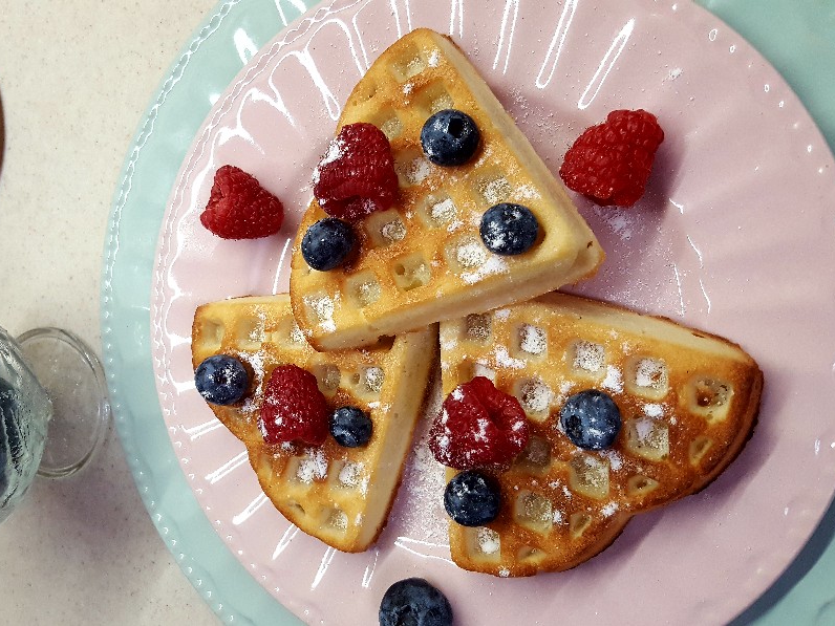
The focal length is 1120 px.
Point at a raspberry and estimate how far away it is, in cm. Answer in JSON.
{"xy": [478, 427], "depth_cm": 25.2}
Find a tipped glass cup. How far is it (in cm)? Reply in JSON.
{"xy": [11, 407], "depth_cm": 30.9}
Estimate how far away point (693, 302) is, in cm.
25.3
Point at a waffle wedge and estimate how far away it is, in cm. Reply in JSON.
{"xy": [649, 447], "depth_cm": 25.3}
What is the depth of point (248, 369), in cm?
28.8
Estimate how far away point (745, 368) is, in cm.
24.1
